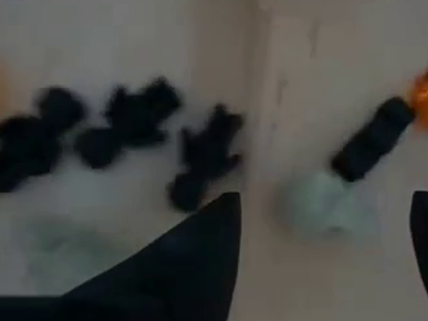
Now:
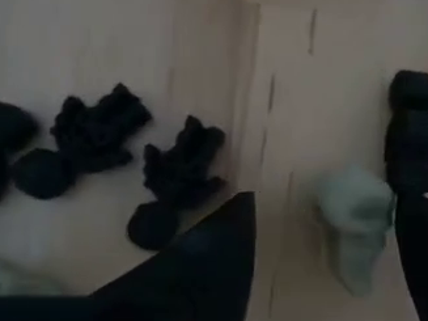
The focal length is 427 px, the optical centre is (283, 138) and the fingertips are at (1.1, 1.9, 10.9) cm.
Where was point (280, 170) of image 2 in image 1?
[287, 152]
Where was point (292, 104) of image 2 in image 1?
[297, 97]
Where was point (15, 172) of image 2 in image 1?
[70, 146]
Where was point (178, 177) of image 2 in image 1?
[206, 154]
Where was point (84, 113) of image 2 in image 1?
[131, 100]
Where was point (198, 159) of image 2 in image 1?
[222, 139]
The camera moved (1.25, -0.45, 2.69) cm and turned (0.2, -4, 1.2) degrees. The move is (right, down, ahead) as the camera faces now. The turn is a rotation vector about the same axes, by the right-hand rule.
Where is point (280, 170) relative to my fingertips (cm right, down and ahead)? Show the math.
In image 1: (287, 152)
Lens distortion: small
With the camera's turn undone = (287, 152) rotated by (-0.2, 4, -1.2) degrees = (317, 153)
Disparity in x = 317 - 280 = 37 px
Pixels from centre = 317 - 283 = 34 px
Depth = (focal length × move right - pixels from centre × move ahead) / disparity = (427 × 1.25 - 34 × 2.69) / 37 = (533.75 - 91.46) / 37 = 442.29 / 37 = 12.0 cm
Right of the camera = (x - centre x) × depth / focal length = (280 - 283) × 12.0 / 427 = -0.1 cm
Down from the camera = (y - centre y) × depth / focal length = (170 - 138) × 12.0 / 427 = 0.9 cm
Offset = (right, down, depth) - fingertips = (-0.1, 0.9, 12.0) - (1.1, 1.9, 10.9) = (-1.2, -1.0, 1.1) cm
Between the fingers? maybe
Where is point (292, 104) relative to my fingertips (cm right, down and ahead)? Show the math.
In image 1: (297, 97)
Lens distortion: small
With the camera's turn undone = (297, 97) rotated by (-0.2, 4, -1.2) degrees = (326, 98)
Disparity in x = 326 - 292 = 34 px
Pixels from centre = 326 - 283 = 43 px
Depth = (focal length × move right - pixels from centre × move ahead) / disparity = (427 × 1.25 - 43 × 2.69) / 34 = (533.75 - 115.67) / 34 = 418.08 / 34 = 12.3 cm
Right of the camera = (x - centre x) × depth / focal length = (292 - 283) × 12.3 / 427 = 0.3 cm
Down from the camera = (y - centre y) × depth / focal length = (104 - 138) × 12.3 / 427 = -1.0 cm
Offset = (right, down, depth) - fingertips = (0.3, -1.0, 12.3) - (1.1, 1.9, 10.9) = (-0.8, -2.9, 1.4) cm
Between the fingers? no
